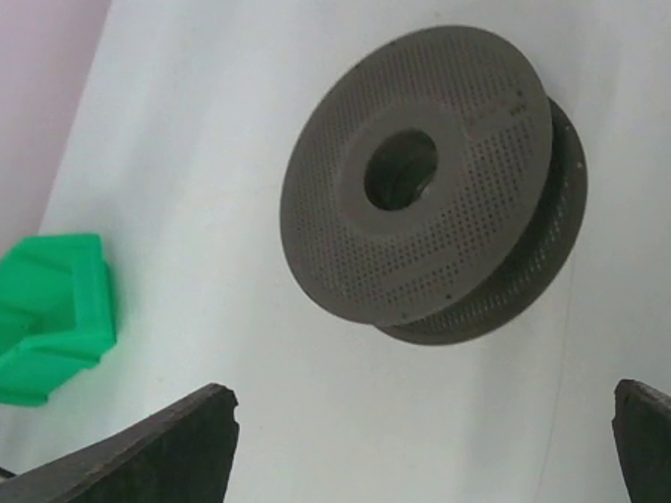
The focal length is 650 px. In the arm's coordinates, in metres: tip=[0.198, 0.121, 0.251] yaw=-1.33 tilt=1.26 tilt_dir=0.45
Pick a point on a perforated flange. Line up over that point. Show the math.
Perforated flange: at (418, 214)
Spot straight below the gripper: (668, 469)
Gap right in the image ≈ -0.112 m
Gap up in the image ≈ 0.148 m
Image right, in the arm's axes = (cos(yaw), sin(yaw)) = (cos(-1.33), sin(-1.33)) = (0.238, -0.971)
Image up, in the arm's axes = (-sin(yaw), cos(yaw)) = (0.971, 0.238)
Move = gap right × image right + gap up × image up = -0.112 × (0.238, -0.971) + 0.148 × (0.971, 0.238) = (0.117, 0.144) m
Target = tip + move = (0.198, 0.121) + (0.117, 0.144) = (0.315, 0.265) m
Length of the move = √(0.117² + 0.144²) = 0.186 m
Lined up before the move (within 0.02 m)? 0.186 ≥ 0.02, so no
